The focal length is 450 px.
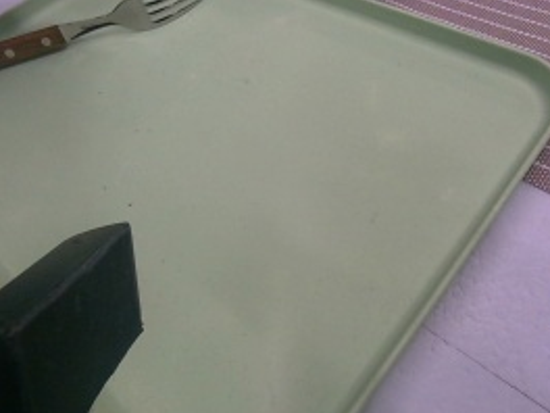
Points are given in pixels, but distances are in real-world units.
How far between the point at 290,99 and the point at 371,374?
0.161m

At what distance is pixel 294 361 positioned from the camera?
0.181 m

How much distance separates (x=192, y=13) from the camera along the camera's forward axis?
0.335 m

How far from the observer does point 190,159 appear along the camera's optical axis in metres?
0.254

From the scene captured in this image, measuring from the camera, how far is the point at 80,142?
279 millimetres

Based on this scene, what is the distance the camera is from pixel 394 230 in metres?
0.205

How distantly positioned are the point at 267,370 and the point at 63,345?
12.4cm

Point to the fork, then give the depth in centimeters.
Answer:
[61, 28], 33.8 centimeters

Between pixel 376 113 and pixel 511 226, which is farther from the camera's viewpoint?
pixel 376 113

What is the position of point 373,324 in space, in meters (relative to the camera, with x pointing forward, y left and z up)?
(0.183, -0.041, -0.048)

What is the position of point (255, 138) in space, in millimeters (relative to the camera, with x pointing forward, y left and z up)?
(253, 10, 37)

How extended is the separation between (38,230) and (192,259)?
91 mm

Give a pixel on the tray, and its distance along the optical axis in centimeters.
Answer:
[282, 224], 21.9 centimeters

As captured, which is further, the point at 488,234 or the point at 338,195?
the point at 338,195

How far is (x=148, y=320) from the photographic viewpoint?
204 millimetres

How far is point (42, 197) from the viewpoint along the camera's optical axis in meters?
0.259

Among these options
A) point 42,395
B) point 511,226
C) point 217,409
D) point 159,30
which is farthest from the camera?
point 159,30

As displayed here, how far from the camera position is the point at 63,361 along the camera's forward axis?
0.069 metres

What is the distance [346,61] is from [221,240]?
0.136 meters
